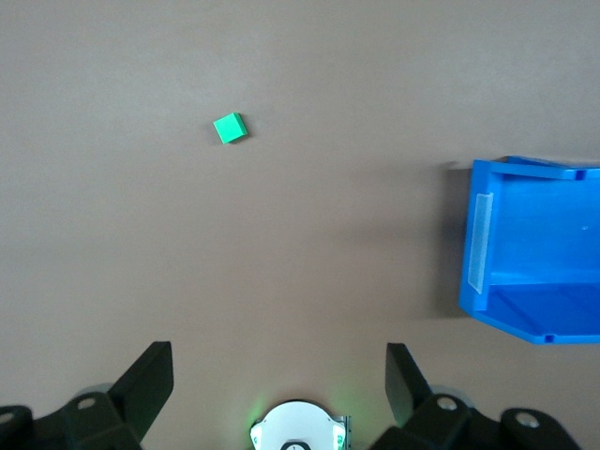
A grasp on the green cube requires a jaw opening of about 42 mm.
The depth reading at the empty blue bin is 601 mm.
